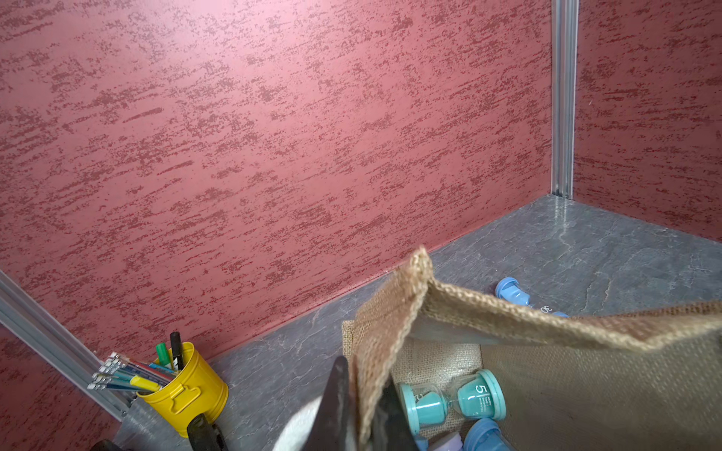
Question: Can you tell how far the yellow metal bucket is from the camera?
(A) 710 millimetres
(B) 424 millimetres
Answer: (B)

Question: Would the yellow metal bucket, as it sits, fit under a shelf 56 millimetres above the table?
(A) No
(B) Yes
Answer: (A)

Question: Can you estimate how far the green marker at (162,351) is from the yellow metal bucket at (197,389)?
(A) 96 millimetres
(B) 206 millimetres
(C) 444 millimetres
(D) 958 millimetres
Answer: (A)

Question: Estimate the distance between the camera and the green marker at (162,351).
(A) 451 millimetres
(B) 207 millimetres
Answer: (A)

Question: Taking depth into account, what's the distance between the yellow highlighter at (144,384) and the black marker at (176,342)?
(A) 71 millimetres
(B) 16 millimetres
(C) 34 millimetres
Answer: (A)

